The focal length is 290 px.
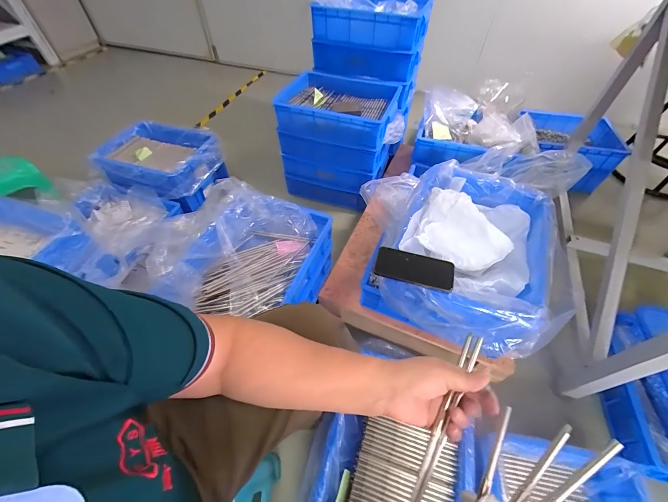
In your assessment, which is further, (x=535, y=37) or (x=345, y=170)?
(x=535, y=37)

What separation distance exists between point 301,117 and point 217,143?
448mm

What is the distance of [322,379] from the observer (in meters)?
0.33

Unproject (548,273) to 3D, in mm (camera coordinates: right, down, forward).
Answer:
(452, 47, 609)

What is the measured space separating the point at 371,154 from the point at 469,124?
36.3cm

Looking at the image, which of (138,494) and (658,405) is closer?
(138,494)

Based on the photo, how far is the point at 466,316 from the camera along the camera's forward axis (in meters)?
0.59

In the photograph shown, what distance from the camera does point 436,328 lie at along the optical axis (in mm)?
624

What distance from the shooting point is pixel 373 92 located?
3.676 ft

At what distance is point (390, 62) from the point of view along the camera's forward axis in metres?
1.12

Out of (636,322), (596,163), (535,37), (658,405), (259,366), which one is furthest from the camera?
(535,37)

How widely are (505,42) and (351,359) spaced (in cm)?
208.7

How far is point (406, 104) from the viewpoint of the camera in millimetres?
1204

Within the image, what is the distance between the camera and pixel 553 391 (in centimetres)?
82.9

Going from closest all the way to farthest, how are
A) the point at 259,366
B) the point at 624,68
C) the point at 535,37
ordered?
the point at 259,366 → the point at 624,68 → the point at 535,37

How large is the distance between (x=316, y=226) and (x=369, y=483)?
628 millimetres

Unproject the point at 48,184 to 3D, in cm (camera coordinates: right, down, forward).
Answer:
(-120.9, -28.1, 122.9)

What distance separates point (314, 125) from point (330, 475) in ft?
3.34

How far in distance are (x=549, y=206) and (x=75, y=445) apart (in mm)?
918

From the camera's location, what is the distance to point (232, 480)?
1.326ft

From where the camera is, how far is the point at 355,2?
113.2cm

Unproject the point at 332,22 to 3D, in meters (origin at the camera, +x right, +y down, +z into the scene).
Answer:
(-0.006, -0.788, 1.003)

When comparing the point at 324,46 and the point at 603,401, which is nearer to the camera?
the point at 603,401
